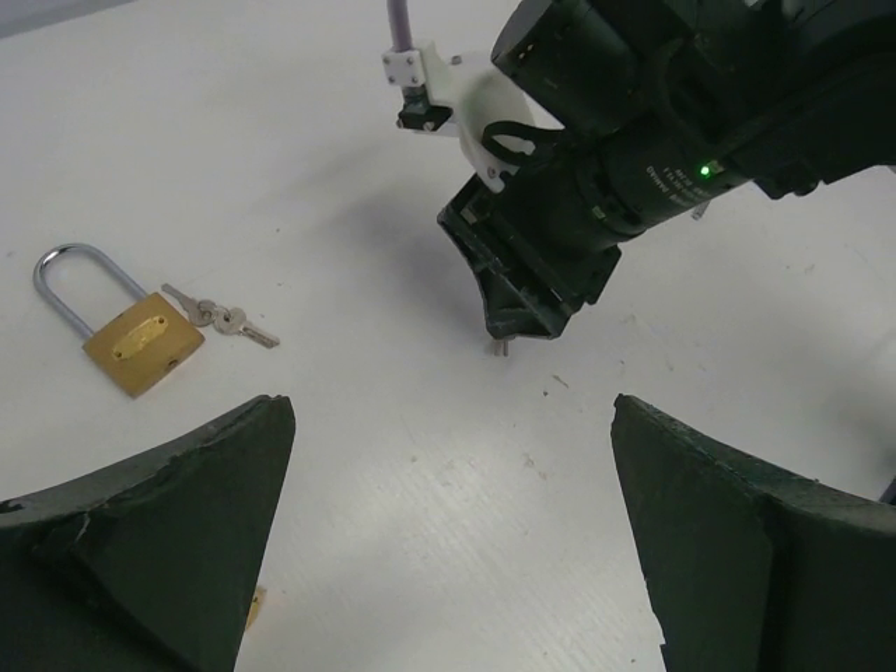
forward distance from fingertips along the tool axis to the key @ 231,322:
16.6 cm
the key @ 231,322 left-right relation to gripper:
left
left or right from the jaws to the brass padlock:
left
